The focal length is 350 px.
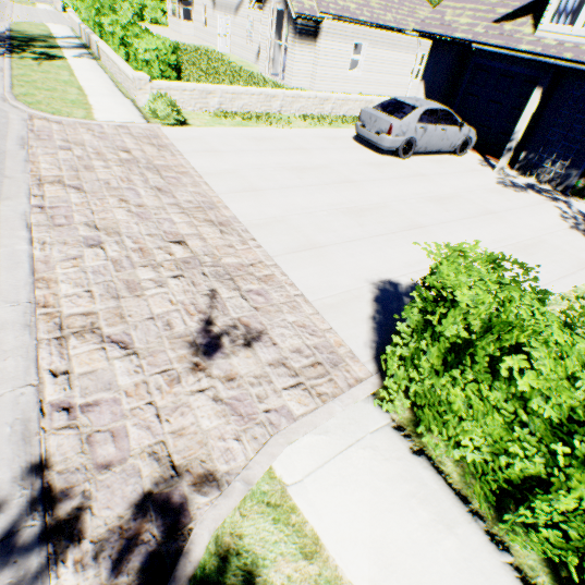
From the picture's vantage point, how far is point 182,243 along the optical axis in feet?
19.0

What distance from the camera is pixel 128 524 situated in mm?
2732

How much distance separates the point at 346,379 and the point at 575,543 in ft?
7.58

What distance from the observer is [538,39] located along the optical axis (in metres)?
10.0

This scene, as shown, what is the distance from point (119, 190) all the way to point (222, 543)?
6.39 m

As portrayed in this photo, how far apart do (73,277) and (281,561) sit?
13.9 ft

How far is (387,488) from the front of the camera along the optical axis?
310cm

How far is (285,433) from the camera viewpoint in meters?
3.39

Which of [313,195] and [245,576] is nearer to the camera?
[245,576]

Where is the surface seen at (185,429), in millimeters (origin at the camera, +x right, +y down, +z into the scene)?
(-1002, 1297, 3353)

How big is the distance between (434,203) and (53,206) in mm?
8238

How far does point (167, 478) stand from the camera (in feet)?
9.85

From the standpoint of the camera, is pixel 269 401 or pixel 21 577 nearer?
pixel 21 577

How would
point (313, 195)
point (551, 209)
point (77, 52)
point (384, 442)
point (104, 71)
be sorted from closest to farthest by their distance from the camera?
point (384, 442)
point (313, 195)
point (551, 209)
point (104, 71)
point (77, 52)

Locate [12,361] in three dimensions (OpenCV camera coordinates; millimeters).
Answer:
(-2869, 704, 3728)

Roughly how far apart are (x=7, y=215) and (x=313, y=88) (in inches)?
706

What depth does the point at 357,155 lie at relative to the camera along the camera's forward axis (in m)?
11.2

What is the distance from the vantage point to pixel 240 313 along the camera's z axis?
15.4ft

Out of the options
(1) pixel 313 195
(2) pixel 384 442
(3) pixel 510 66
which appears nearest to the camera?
(2) pixel 384 442

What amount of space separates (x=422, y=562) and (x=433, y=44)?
16484mm

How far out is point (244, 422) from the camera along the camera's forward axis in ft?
11.4

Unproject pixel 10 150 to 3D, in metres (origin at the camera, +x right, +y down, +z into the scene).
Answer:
(-5.98, -3.02, 7.70)

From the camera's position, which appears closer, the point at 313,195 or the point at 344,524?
the point at 344,524
